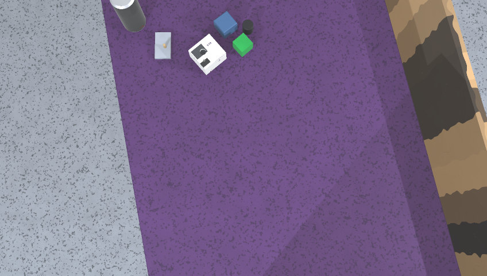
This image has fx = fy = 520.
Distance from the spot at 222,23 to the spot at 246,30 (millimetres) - 56mm
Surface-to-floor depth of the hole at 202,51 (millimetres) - 6mm
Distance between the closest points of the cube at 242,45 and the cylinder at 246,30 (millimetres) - 9mm
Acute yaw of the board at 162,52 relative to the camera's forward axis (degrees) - 1°
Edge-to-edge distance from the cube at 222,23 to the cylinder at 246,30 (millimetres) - 11mm
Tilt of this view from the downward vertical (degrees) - 10°
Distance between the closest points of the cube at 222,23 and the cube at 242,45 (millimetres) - 25mm
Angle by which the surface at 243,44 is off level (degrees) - 0°
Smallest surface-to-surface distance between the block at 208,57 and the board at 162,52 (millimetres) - 44mm
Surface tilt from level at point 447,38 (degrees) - 90°
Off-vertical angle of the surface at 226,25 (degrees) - 89°
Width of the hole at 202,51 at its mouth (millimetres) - 14mm
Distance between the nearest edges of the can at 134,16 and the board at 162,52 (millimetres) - 30mm
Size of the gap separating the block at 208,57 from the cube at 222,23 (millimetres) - 26mm
